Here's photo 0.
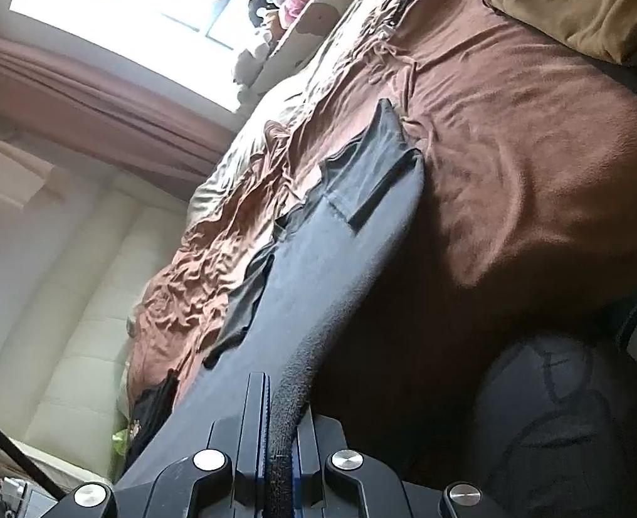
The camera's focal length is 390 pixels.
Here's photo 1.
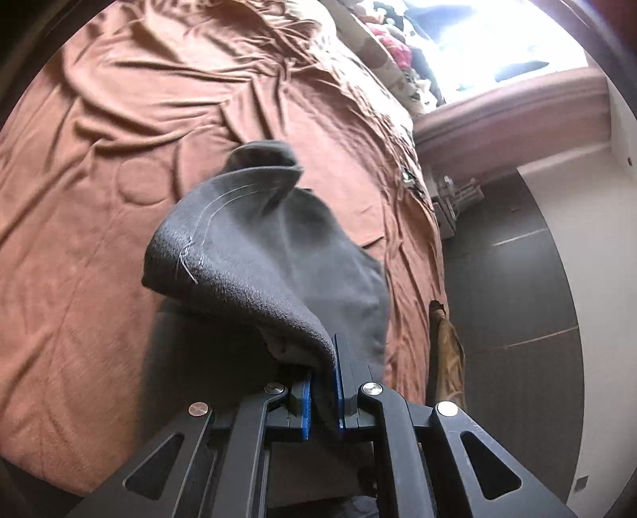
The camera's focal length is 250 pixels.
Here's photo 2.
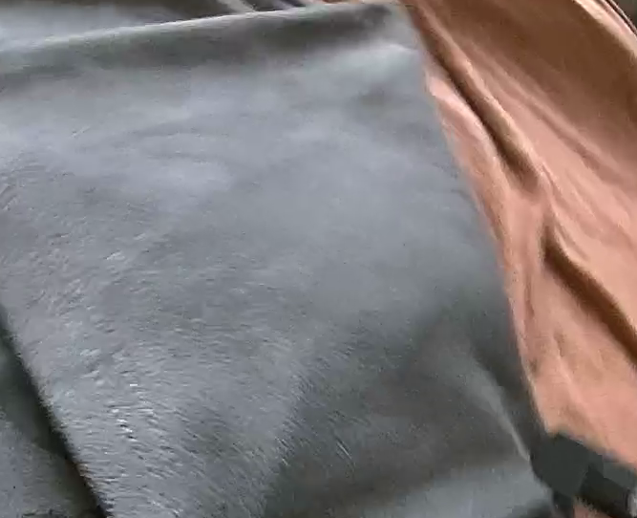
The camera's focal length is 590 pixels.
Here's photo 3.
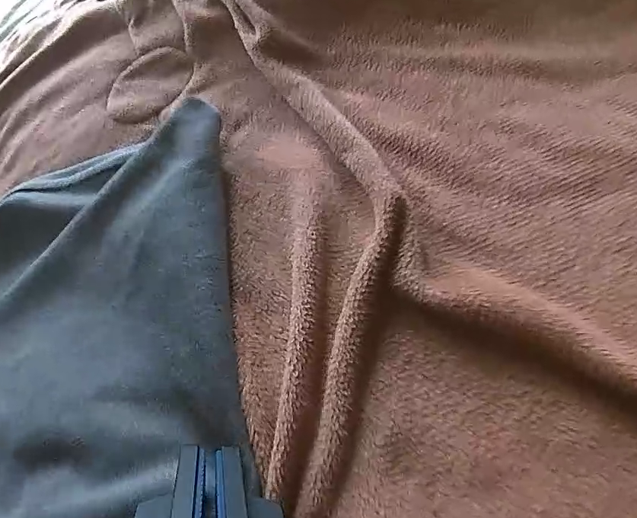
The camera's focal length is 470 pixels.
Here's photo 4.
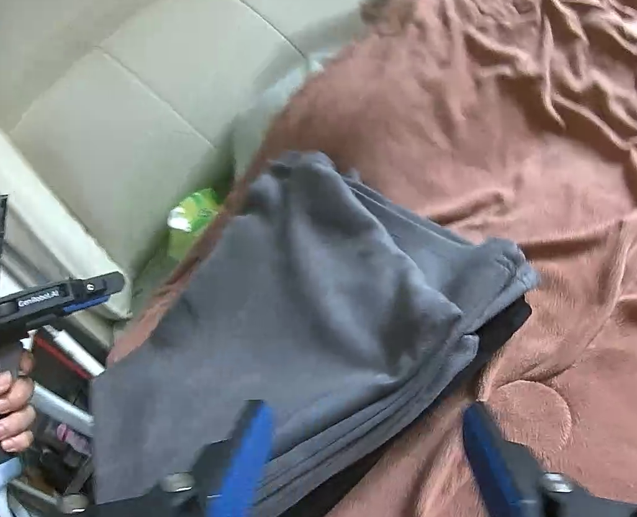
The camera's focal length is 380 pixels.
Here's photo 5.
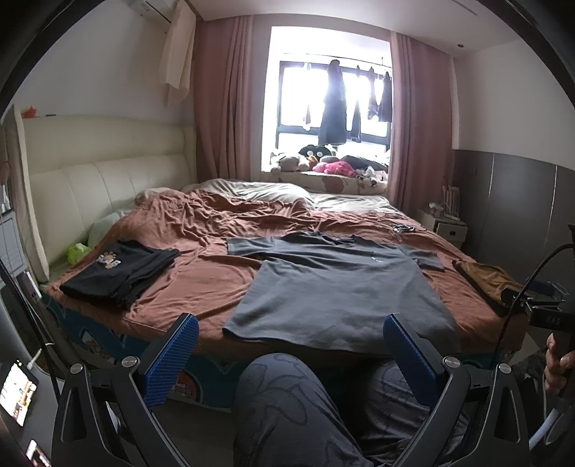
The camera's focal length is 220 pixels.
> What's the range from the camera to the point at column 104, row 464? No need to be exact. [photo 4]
1 ft.
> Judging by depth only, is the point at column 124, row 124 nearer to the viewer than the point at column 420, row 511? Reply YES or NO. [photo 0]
NO
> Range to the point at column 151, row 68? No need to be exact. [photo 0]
Depth: 6 ft.
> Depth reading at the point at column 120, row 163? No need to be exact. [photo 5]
Estimated at 3 ft.
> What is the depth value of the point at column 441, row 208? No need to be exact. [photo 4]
It's 1 ft away.
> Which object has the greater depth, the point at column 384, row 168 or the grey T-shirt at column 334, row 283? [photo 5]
Farther: the point at column 384, row 168
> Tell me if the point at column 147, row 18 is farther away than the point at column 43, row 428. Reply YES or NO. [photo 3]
YES
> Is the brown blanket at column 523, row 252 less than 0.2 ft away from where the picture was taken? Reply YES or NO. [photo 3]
NO
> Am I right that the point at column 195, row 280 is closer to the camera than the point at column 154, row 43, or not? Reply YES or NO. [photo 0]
YES
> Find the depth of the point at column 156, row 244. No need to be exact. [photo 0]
I'd estimate 6 ft.
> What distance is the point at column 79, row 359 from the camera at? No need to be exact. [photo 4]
The camera is 2 ft from the point at column 79, row 359.
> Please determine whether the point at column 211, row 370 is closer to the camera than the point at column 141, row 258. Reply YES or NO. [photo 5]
YES
